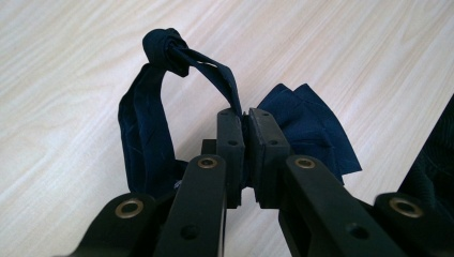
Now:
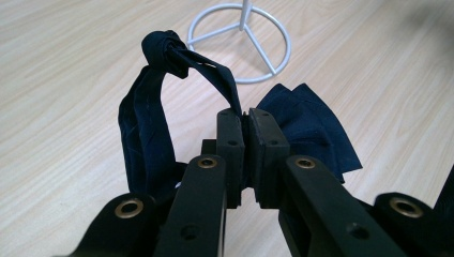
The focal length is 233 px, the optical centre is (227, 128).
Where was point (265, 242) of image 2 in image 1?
hidden
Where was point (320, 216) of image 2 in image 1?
on the gripper
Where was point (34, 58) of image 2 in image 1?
out of view
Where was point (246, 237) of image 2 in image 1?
hidden
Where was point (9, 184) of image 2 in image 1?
out of view
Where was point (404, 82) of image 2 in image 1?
out of view
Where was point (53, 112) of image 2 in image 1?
out of view
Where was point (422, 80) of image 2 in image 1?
out of view
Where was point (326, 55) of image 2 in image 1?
out of view
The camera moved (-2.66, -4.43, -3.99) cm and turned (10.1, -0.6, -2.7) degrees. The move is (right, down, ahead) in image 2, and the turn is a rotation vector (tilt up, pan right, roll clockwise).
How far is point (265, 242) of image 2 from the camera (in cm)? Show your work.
In image 1: hidden, so can't triangulate
Estimated depth ≈ 21.4 cm
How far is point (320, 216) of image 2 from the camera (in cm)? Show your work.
In image 1: it moves with the camera, so can't triangulate
Estimated depth ≈ 5.4 cm
